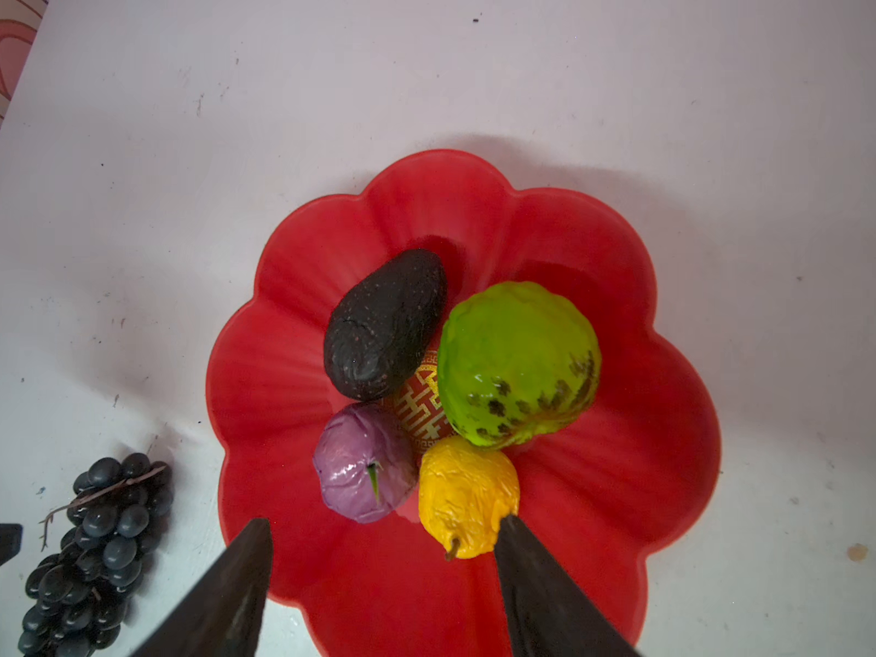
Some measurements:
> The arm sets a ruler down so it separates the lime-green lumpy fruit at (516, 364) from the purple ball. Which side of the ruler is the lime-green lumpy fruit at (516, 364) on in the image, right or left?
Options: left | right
right
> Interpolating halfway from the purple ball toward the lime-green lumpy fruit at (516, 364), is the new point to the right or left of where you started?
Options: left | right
right
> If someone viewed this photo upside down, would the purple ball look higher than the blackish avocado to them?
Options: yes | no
yes
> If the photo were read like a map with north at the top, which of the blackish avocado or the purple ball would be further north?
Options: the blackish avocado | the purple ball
the blackish avocado
